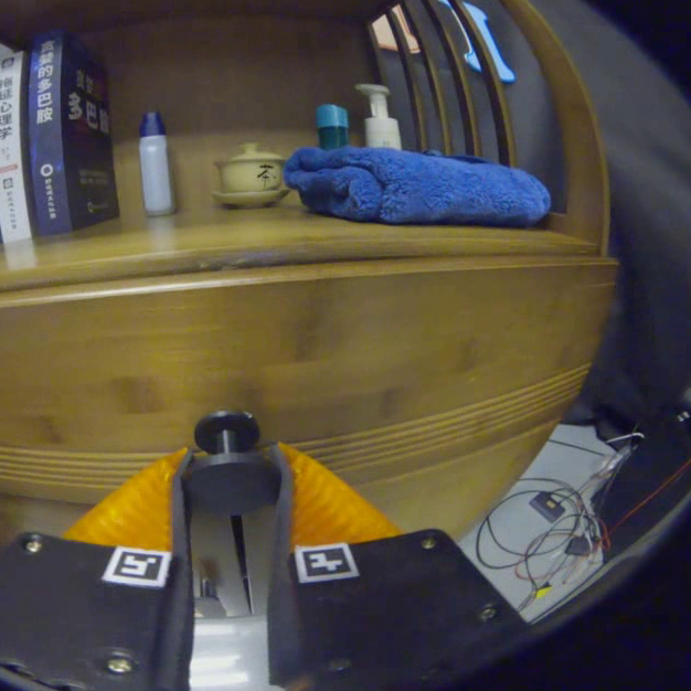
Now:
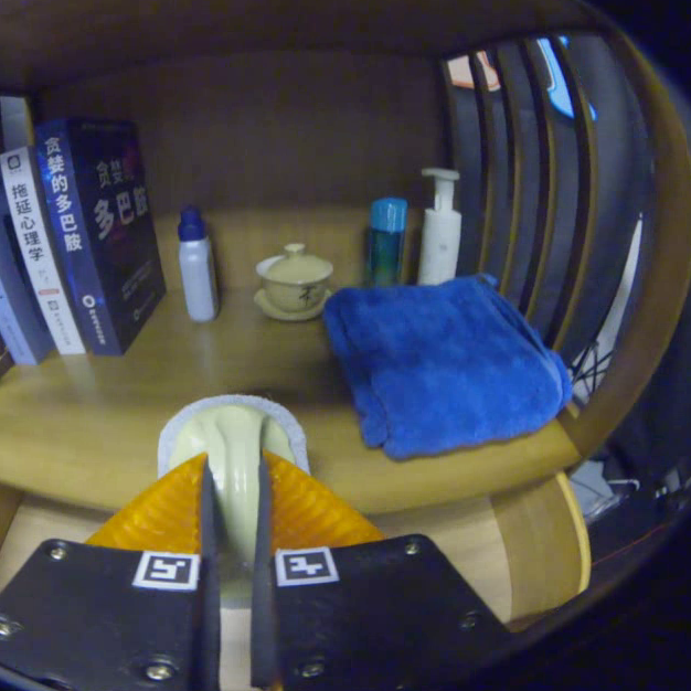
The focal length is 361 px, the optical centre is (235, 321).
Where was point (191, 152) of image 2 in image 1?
[152, 87]
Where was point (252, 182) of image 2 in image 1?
[205, 110]
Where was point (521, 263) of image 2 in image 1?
[459, 135]
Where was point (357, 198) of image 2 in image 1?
[300, 124]
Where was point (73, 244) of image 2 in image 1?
[44, 116]
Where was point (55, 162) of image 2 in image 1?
[46, 57]
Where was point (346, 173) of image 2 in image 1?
[289, 104]
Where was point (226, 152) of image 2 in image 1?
[183, 87]
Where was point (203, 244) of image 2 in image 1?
[162, 139]
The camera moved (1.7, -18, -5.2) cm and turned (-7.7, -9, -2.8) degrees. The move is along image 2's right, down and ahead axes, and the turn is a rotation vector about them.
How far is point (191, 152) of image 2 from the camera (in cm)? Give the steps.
Match in image 1: (152, 87)
Lens distortion: too large to triangulate
Depth ≈ 39.0 cm
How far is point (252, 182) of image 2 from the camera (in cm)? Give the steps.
Match in image 1: (205, 110)
Lens distortion: too large to triangulate
Depth ≈ 40.8 cm
